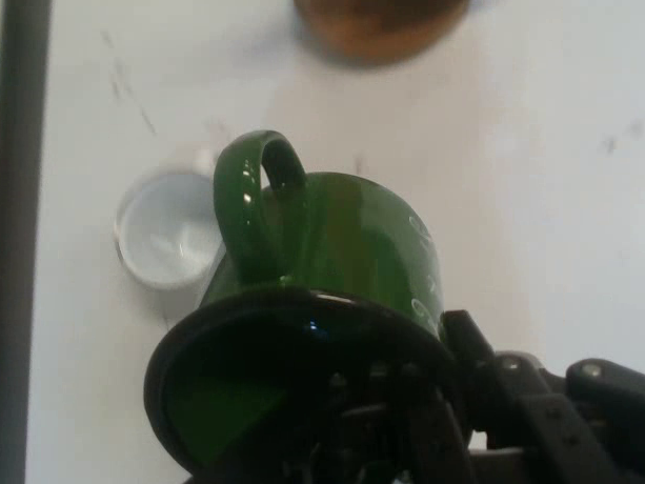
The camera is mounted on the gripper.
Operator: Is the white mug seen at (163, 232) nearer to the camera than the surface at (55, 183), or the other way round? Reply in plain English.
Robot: The white mug seen at (163, 232) is closer.
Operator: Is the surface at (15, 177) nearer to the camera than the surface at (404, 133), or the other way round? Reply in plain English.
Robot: The surface at (404, 133) is closer.
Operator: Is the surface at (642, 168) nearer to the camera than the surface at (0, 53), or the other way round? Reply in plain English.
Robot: The surface at (642, 168) is closer.
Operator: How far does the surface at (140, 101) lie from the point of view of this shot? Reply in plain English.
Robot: Roughly 54.8cm from the viewpoint.
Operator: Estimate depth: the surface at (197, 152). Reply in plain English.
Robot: It's roughly 52.3cm from the lens.
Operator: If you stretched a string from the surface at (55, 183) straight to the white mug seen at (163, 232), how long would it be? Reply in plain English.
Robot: Around 14.1cm, point to point.
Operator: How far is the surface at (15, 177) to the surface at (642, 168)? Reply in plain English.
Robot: It's about 50.2cm.
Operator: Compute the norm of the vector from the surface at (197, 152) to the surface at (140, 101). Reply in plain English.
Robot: About 7.5cm apart.
